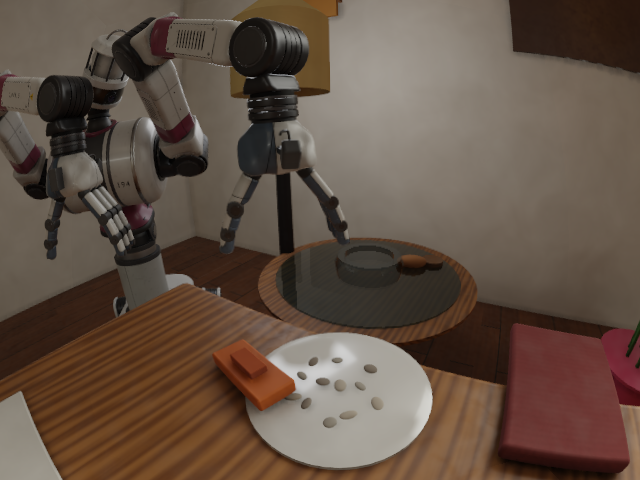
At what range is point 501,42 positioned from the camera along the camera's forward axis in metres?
1.408

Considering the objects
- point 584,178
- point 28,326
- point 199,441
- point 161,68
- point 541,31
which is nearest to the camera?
point 199,441

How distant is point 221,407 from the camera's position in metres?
0.373

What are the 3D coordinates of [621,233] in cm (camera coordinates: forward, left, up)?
(133.5, -187.8, 4.0)

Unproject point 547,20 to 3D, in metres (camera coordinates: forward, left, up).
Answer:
(1.162, -1.299, 1.254)

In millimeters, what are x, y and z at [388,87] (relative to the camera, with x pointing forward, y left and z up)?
(1875, -448, 998)

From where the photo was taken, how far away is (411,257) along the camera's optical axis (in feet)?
4.285

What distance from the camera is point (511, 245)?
5.826 ft

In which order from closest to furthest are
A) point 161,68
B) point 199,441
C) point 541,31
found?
point 199,441 → point 161,68 → point 541,31

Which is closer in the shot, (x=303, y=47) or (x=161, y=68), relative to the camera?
(x=303, y=47)

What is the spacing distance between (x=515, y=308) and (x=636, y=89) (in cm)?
167.2

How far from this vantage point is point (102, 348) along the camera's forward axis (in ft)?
1.513

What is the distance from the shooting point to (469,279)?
3.962ft

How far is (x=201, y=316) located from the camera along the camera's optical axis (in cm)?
58.2

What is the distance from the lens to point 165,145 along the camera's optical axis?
66.1 centimetres

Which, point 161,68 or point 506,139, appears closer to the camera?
point 161,68

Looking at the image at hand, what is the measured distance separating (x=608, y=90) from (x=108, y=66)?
2294 mm

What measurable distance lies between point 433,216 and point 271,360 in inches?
70.37

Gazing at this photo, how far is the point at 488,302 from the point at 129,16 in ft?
12.788

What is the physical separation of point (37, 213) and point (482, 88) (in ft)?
10.938

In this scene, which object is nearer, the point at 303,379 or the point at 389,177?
the point at 303,379

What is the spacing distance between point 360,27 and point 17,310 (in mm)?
3435

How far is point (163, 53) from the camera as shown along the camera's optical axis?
361mm
